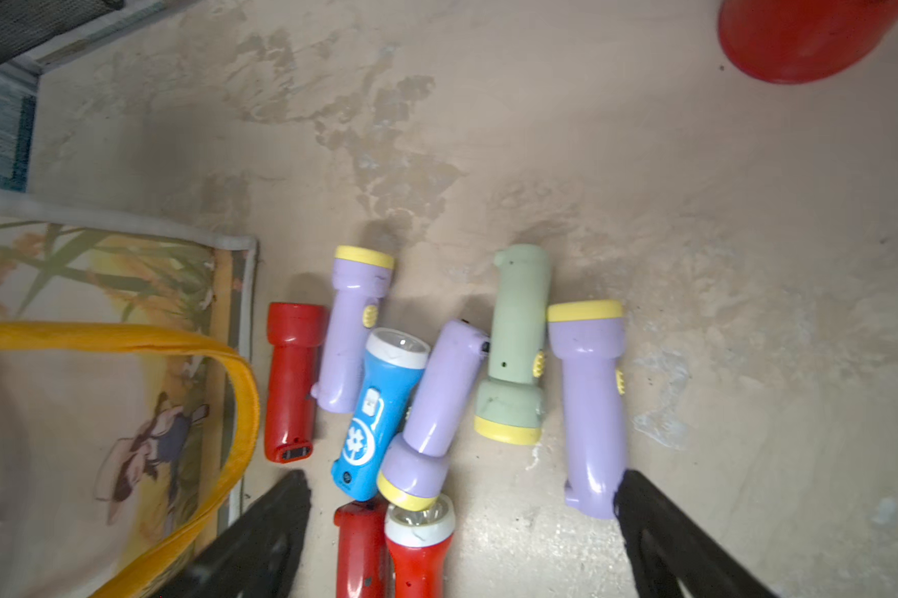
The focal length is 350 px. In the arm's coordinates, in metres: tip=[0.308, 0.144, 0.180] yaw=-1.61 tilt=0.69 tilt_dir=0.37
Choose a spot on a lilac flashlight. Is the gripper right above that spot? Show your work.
Lilac flashlight: pixel (417, 461)
Going straight down, the gripper lands at: (529, 424)
Offset right in the picture ≈ -0.075 m
Offset up in the picture ≈ -0.027 m
Picture right, in the arm's axes = (cos(yaw), sin(yaw)) = (cos(-1.61), sin(-1.61)) = (-0.039, -0.999)
Picture up, in the arm's axes = (-sin(yaw), cos(yaw)) = (0.999, -0.039)
Move = offset right * picture right + offset up * picture up = -0.075 * (-0.039, -0.999) + (-0.027) * (0.999, -0.039) = (-0.024, 0.076) m
New position = tip + move = (0.308, 0.144) + (-0.024, 0.076) = (0.284, 0.220) m
Length of the move = sqrt((-0.024)^2 + 0.076^2) = 0.080 m
Lined up (within 0.02 m)? 0.080 >= 0.02, so no
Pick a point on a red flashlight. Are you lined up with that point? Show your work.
Red flashlight: pixel (297, 323)
Going straight down, the gripper lands at: (529, 424)
Offset right in the picture ≈ -0.181 m
Offset up in the picture ≈ 0.061 m
Picture right, in the arm's axes = (cos(yaw), sin(yaw)) = (cos(-1.61), sin(-1.61)) = (-0.039, -0.999)
Picture up, in the arm's axes = (-sin(yaw), cos(yaw)) = (0.999, -0.039)
Move = offset right * picture right + offset up * picture up = -0.181 * (-0.039, -0.999) + 0.061 * (0.999, -0.039) = (0.068, 0.178) m
New position = tip + move = (0.308, 0.144) + (0.068, 0.178) = (0.376, 0.322) m
Length of the move = sqrt(0.068^2 + 0.178^2) = 0.191 m
Lined up (within 0.02 m)? 0.191 >= 0.02, so no
